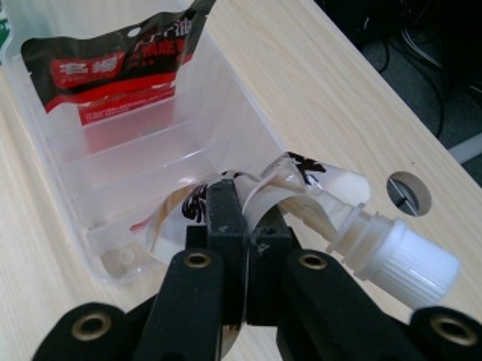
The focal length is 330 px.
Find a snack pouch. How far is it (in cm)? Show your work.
Location: (108, 72)
Edge pixels: (36, 87), (195, 49)
Size in the image = sqrt((195 - 36)**2 + (87 - 49)**2) = 163 px
Physical size ~ 11.2 cm
Distance from the camera = focal length * physical size / size in the image = 330 * 11.2 / 163 = 22.7 cm
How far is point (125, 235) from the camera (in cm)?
24.7
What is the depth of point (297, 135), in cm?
34.3
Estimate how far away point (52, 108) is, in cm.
21.4
